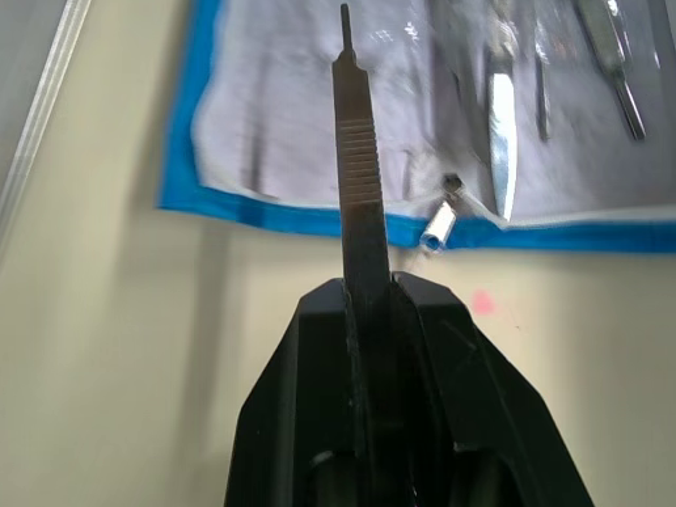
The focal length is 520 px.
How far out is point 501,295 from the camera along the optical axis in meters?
0.170

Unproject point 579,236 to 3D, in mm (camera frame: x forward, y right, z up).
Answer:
(175, 81, 6)

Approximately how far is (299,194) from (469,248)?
60 millimetres

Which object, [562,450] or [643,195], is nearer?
[562,450]

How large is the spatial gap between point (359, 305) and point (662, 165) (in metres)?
0.149

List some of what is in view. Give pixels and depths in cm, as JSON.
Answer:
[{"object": "thin flat metal handle", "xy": [359, 177], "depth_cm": 10.8}]

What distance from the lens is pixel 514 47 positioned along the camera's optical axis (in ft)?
0.645

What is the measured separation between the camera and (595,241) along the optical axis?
174mm

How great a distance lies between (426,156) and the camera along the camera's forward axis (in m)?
0.183

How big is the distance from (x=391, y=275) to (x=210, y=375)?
8.9 cm

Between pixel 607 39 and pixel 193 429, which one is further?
pixel 607 39

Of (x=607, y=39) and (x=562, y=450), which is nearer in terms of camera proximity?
(x=562, y=450)

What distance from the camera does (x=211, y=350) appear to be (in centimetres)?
16.4

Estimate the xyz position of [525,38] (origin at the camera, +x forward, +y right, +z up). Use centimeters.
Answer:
(19.8, 7.2, 8.3)

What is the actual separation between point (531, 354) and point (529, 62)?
10.8cm

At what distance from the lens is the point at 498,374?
0.068 m

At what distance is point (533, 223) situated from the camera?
6.85 inches

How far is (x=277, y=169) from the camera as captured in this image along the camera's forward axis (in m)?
0.182
